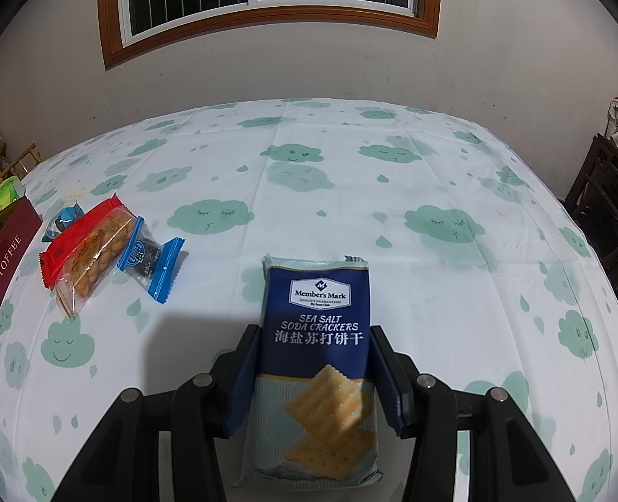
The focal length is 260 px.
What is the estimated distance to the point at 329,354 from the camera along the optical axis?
99 millimetres

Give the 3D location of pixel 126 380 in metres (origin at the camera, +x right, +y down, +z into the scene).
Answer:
(-0.101, 0.070, 0.102)

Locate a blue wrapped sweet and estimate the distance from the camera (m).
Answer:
[150,263], 0.142 m

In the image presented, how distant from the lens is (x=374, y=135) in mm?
299

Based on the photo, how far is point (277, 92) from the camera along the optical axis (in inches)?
37.46

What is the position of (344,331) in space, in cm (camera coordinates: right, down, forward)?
(1.5, 3.5, 10.6)

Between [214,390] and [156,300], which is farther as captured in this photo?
[156,300]

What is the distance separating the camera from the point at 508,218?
0.195 meters

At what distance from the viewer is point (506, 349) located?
0.365 feet

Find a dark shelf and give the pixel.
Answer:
(610, 208)

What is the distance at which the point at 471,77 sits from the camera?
80.2cm

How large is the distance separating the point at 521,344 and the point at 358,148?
0.246 m

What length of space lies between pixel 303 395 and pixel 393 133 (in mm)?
329

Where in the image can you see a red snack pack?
(87,254)

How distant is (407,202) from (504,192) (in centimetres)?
14.6

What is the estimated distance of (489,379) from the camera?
3.99 inches

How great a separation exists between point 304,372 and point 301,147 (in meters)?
0.238

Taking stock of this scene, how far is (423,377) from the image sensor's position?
7.2 centimetres

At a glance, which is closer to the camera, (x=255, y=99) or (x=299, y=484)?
(x=299, y=484)

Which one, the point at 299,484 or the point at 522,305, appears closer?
the point at 299,484
